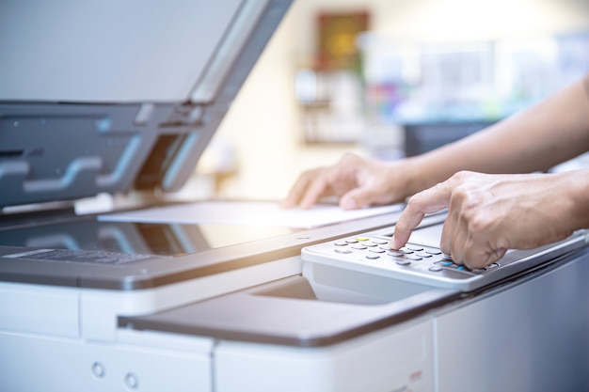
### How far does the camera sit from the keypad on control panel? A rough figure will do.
33 in

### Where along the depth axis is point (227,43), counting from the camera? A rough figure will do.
45 in

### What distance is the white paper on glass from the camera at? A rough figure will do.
43 in

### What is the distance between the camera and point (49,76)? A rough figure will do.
40 in

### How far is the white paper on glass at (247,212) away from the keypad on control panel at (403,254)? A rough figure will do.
11 in

